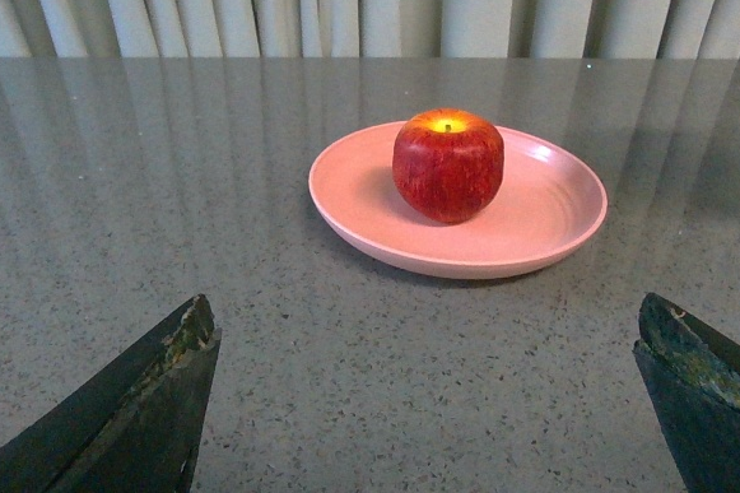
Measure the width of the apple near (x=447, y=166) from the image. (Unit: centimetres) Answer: That'd be about 6.9cm.
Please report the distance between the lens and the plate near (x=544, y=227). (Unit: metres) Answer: Somewhere near 0.330m.
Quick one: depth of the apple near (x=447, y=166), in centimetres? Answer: Depth: 29.8cm.
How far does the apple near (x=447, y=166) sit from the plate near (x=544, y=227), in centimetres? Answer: I'd say 8.4cm.
